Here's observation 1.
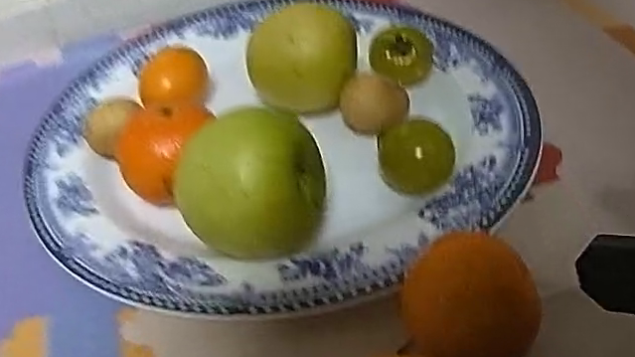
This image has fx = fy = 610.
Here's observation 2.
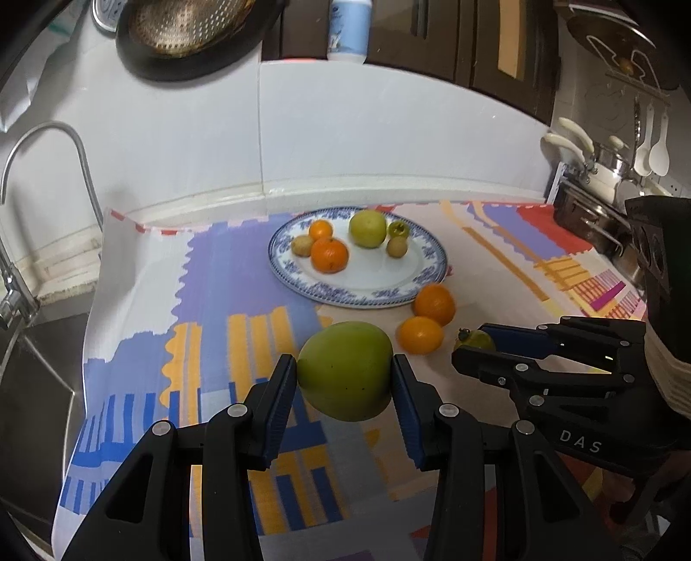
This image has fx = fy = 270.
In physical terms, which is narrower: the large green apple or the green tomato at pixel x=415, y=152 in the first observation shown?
green tomato
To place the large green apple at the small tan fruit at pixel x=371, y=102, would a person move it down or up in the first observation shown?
up
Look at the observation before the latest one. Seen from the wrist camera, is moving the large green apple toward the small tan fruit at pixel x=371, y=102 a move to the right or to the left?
right
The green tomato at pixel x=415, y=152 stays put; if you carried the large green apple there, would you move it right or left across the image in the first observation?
right
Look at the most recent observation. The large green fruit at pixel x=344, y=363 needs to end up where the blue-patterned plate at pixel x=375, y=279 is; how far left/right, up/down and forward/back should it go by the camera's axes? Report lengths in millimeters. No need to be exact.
35 right, 44 up, 182 forward
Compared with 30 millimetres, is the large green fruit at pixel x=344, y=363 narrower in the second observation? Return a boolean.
false
